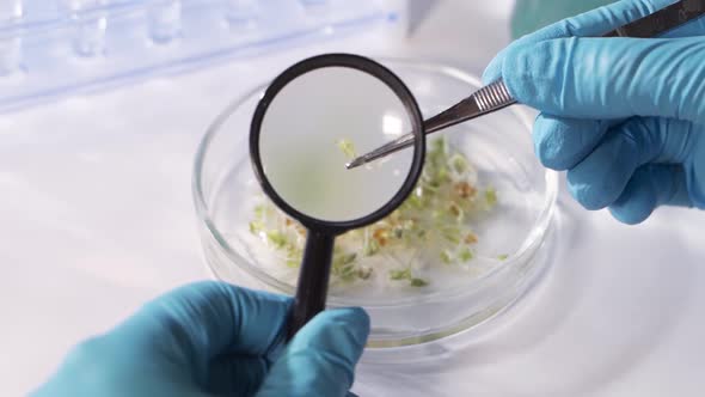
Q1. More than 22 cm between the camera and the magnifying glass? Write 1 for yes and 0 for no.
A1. 1

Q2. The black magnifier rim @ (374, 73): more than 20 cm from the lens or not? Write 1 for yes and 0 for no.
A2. 1

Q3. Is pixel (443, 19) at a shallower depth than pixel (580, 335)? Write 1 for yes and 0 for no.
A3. 0

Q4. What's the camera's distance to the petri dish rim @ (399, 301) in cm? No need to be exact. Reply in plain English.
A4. The petri dish rim @ (399, 301) sits about 31 cm away.

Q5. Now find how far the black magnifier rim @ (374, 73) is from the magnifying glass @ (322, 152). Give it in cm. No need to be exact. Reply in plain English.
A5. It's about 4 cm.

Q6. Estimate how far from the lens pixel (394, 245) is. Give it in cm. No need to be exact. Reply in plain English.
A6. I'd estimate 34 cm.

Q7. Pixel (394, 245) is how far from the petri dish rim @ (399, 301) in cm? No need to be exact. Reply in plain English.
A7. Roughly 3 cm.

